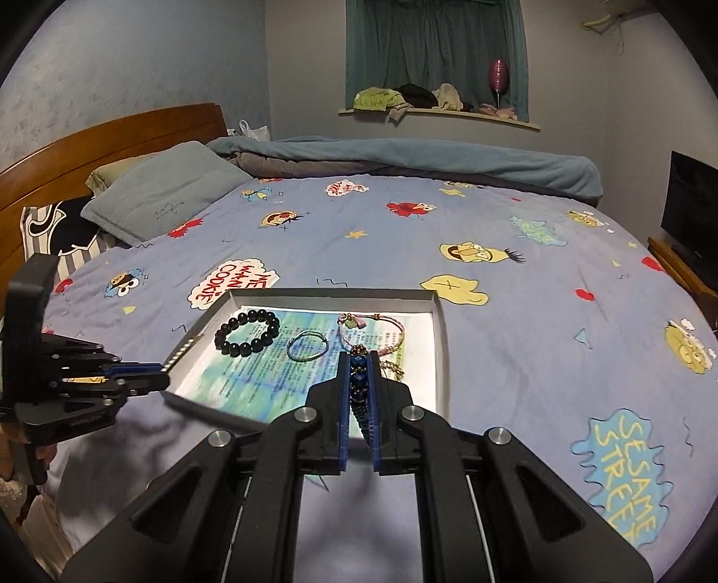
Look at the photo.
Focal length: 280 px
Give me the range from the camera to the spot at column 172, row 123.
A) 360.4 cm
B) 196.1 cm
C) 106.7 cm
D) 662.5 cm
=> C)
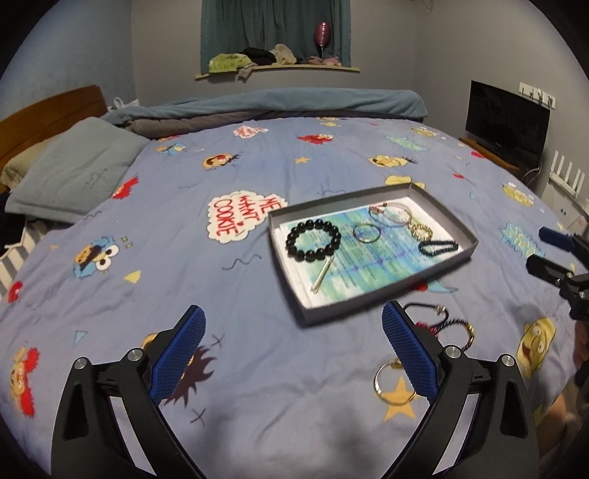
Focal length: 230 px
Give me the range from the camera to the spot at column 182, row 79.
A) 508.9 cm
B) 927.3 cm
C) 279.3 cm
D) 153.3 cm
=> D)
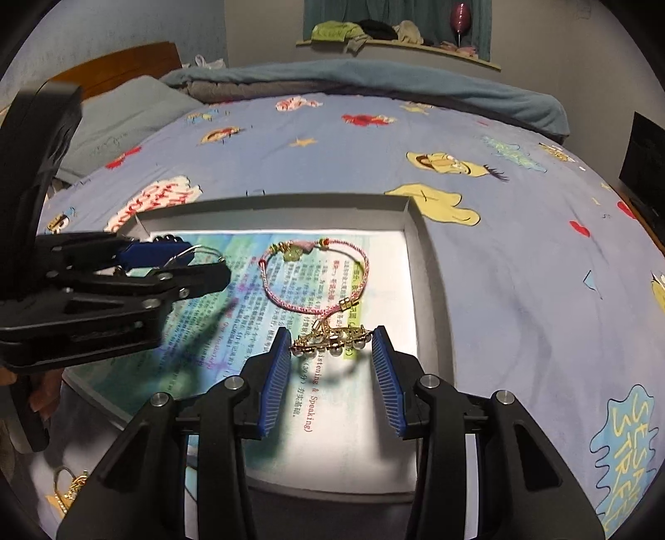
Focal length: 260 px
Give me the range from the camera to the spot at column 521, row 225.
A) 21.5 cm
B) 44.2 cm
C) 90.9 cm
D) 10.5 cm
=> A)
